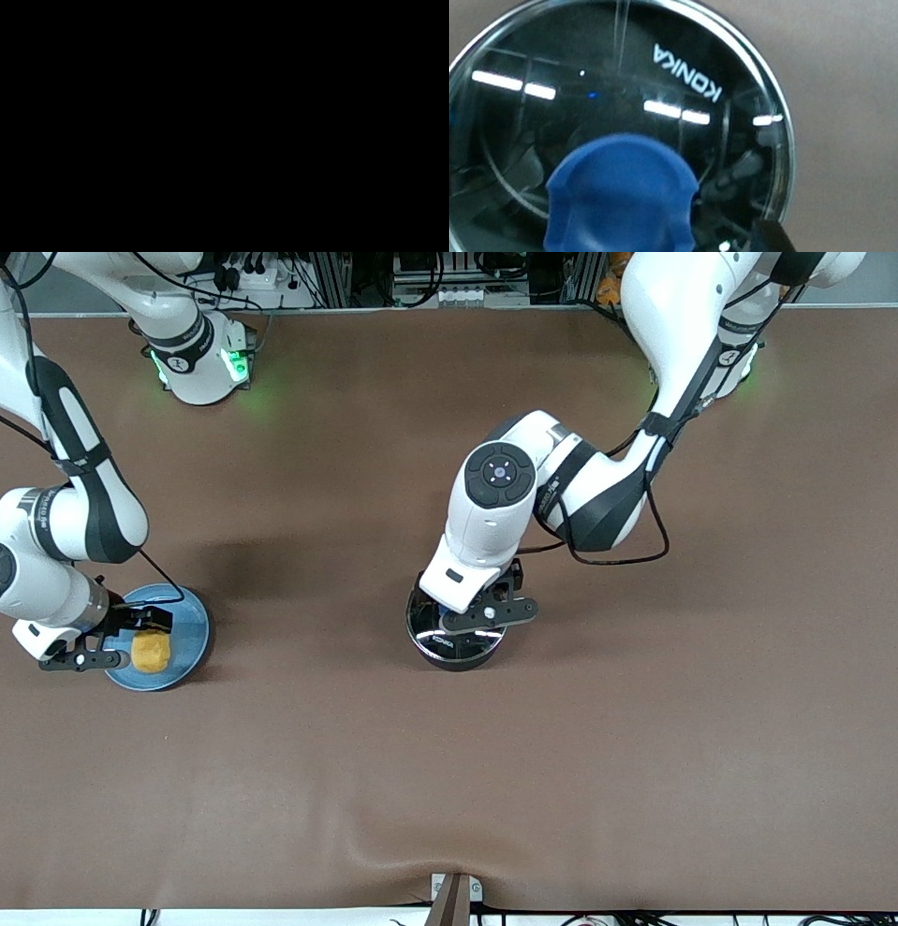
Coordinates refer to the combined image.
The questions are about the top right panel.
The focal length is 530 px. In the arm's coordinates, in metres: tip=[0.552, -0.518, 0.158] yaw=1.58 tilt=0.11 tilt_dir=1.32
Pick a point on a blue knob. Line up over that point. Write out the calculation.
Blue knob: at (620, 213)
Where the gripper would land: (593, 222)
Offset right in the image ~ 0.009 m
Offset up in the image ~ 0.003 m
Image right, in the arm's axes = (cos(yaw), sin(yaw)) = (cos(1.58), sin(1.58)) = (-0.009, 1.000)
Image up, in the arm's axes = (-sin(yaw), cos(yaw)) = (-1.000, -0.009)
Move = offset right * image right + offset up * image up = 0.009 * (-0.009, 1.000) + 0.003 * (-1.000, -0.009) = (-0.003, 0.009) m
Target = tip + move = (0.552, -0.518) + (-0.003, 0.009) = (0.549, -0.509) m
Distance to move = sqrt((-0.003)**2 + 0.009**2) = 0.009 m
Lined up before moving (within 0.02 m)? 0.009 < 0.02, so yes
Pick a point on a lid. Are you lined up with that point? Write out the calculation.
Lid: at (606, 180)
Where the gripper would land: (593, 222)
Offset right in the image ~ 0.005 m
Offset up in the image ~ 0.015 m
Image right, in the arm's axes = (cos(yaw), sin(yaw)) = (cos(1.58), sin(1.58)) = (-0.009, 1.000)
Image up, in the arm's axes = (-sin(yaw), cos(yaw)) = (-1.000, -0.009)
Move = offset right * image right + offset up * image up = 0.005 * (-0.009, 1.000) + 0.015 * (-1.000, -0.009) = (-0.015, 0.005) m
Target = tip + move = (0.552, -0.518) + (-0.015, 0.005) = (0.537, -0.513) m
Distance to move = sqrt((-0.015)**2 + 0.005**2) = 0.016 m
Lined up (within 0.02 m)? 0.016 < 0.02, so yes
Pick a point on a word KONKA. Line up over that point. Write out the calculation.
Word KONKA: at (688, 75)
Where the gripper would land: (593, 222)
Offset right in the image ~ 0.044 m
Offset up in the image ~ 0.042 m
Image right, in the arm's axes = (cos(yaw), sin(yaw)) = (cos(1.58), sin(1.58)) = (-0.009, 1.000)
Image up, in the arm's axes = (-sin(yaw), cos(yaw)) = (-1.000, -0.009)
Move = offset right * image right + offset up * image up = 0.044 * (-0.009, 1.000) + 0.042 * (-1.000, -0.009) = (-0.042, 0.044) m
Target = tip + move = (0.552, -0.518) + (-0.042, 0.044) = (0.510, -0.474) m
Distance to move = sqrt((-0.042)**2 + 0.044**2) = 0.061 m
Lined up before moving (within 0.02 m)? 0.061 >= 0.02, so no
